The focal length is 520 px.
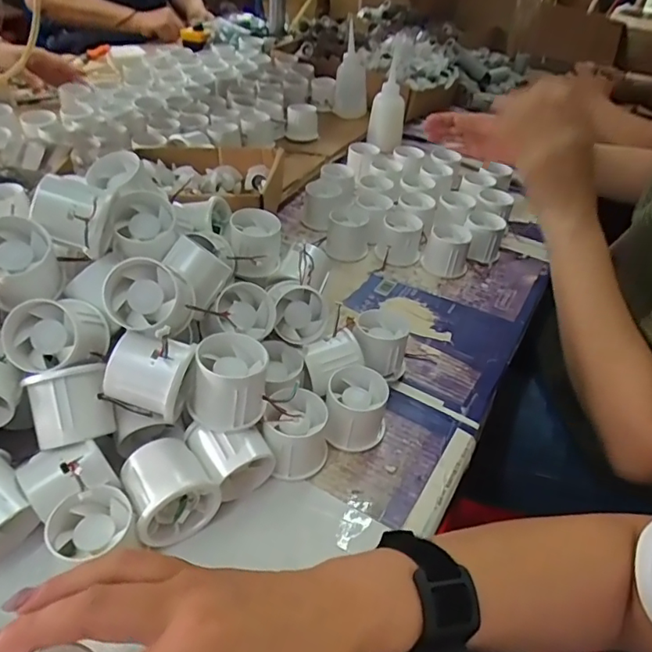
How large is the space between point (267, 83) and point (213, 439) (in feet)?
2.873

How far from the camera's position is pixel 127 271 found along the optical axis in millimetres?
371

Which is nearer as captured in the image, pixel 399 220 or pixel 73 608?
pixel 73 608

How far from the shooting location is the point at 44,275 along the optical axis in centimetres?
38.7

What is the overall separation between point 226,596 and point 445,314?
42.9 centimetres

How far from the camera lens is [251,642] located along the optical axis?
0.734ft

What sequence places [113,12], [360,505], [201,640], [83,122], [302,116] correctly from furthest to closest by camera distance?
[113,12] > [302,116] > [83,122] > [360,505] > [201,640]

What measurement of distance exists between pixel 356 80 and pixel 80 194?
2.511 ft

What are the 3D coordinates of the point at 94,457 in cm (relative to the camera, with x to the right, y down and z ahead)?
(-15.8, 9.0, 35.7)

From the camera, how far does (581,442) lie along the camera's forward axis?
24.67 inches

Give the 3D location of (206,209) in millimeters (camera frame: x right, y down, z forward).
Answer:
(-121, -118, 531)

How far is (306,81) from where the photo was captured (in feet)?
3.450

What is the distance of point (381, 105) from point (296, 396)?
2.187ft

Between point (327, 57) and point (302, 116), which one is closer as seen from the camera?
point (302, 116)

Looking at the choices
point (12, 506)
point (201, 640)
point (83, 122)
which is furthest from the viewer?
point (83, 122)

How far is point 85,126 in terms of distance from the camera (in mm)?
801

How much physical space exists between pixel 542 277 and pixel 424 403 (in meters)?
0.278

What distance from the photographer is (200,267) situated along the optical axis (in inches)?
16.48

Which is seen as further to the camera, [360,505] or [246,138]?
[246,138]

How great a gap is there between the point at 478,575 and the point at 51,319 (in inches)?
12.77

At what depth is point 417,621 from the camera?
266mm

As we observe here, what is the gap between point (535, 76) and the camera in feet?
4.476

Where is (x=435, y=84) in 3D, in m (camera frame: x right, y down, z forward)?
(0.222, -0.488, 1.061)
